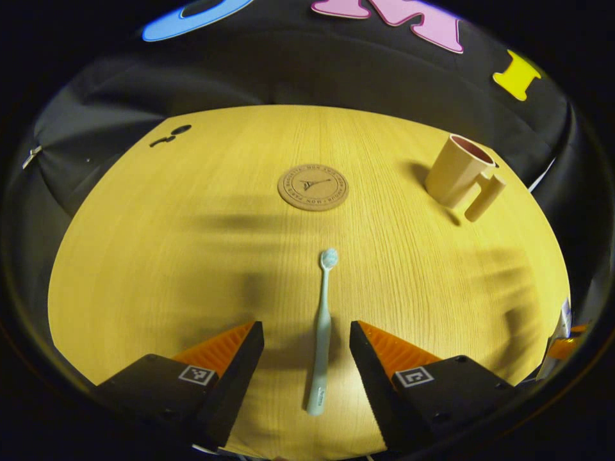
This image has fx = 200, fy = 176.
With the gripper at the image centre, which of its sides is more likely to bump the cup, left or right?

Right

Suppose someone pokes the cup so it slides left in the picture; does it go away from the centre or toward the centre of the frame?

Toward the centre

